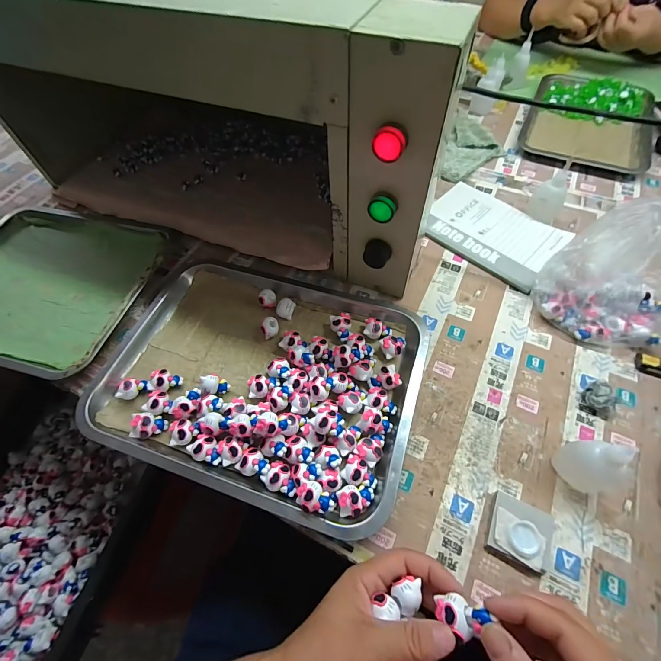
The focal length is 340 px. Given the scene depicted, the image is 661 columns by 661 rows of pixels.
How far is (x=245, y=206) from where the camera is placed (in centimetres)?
54.8

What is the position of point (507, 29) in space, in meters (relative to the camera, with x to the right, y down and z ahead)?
(0.428, -0.729, 0.815)

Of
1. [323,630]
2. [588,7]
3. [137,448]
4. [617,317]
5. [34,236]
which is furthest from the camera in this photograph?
[588,7]

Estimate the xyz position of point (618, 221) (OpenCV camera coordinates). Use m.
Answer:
(0.334, -0.128, 0.395)

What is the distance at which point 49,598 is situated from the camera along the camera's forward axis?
0.474m

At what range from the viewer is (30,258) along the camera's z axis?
20.51 inches

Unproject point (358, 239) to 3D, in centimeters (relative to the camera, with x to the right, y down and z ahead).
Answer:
(3.3, -10.9, 40.4)

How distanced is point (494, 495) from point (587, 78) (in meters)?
0.844

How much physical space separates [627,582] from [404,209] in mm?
387

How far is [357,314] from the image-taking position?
0.447 m

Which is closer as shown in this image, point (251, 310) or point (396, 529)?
point (396, 529)

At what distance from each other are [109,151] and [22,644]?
763 millimetres

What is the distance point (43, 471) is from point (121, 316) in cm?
32.5

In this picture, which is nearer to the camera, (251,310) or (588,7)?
(251,310)

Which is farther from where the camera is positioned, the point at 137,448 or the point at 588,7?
the point at 588,7

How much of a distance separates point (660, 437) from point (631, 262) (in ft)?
0.643

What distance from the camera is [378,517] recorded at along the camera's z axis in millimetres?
308

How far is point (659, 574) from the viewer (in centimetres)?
29.9

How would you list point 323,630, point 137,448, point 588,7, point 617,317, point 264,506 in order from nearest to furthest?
point 323,630 < point 264,506 < point 137,448 < point 617,317 < point 588,7

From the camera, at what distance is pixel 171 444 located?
1.156ft

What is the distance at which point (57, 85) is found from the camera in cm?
54.8

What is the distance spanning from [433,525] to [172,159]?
0.700 meters

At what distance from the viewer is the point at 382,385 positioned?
376 mm
